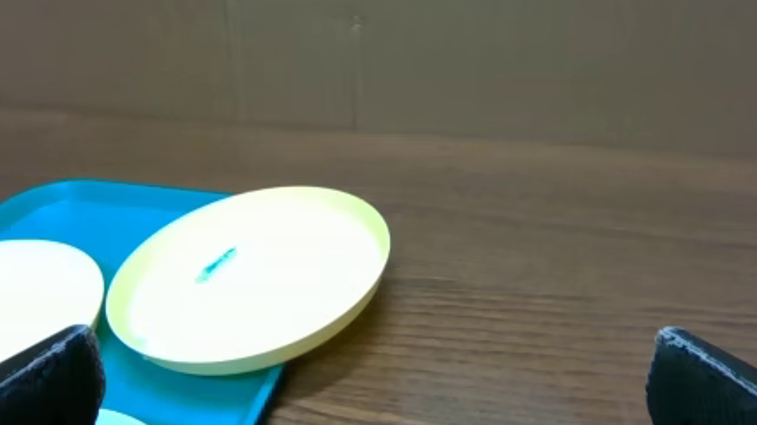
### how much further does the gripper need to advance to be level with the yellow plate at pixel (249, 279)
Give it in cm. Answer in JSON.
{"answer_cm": 25.2}

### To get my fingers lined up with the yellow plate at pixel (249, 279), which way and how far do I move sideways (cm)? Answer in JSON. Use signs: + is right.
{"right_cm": -8.7}

